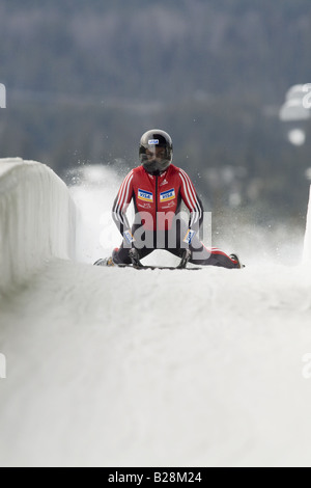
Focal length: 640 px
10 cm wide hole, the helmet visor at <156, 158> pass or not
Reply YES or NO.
NO

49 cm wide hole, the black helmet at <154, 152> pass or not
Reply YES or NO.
YES

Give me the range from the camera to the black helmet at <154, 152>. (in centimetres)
414.4

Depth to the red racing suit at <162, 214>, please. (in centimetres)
435.4

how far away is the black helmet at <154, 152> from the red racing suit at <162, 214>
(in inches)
17.6

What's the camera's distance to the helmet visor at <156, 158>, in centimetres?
416.0

